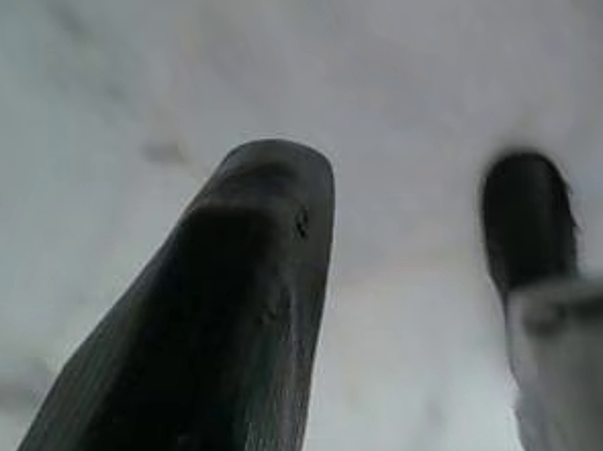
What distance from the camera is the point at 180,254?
0.245ft

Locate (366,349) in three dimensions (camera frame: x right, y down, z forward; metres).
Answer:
(0.054, 0.097, 0.670)

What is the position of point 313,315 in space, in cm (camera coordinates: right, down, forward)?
(0.2, 0.9, 8.8)

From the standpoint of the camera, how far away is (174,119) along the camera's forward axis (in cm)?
67.6

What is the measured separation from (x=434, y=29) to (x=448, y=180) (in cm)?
11.8

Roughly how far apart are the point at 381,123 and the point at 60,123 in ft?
0.85

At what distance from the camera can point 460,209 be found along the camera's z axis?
0.64 meters

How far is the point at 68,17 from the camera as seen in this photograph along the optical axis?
687mm

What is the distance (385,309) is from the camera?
26.07 inches

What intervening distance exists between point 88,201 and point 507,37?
14.16 inches

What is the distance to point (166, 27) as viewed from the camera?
66.6 cm

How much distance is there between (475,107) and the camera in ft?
2.04

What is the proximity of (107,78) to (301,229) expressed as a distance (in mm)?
632

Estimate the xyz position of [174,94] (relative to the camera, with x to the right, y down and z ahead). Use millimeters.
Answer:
(-98, -104, 673)

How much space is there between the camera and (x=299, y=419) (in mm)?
85

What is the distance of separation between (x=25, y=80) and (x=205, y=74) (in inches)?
5.92

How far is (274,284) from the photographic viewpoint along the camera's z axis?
7.3 cm
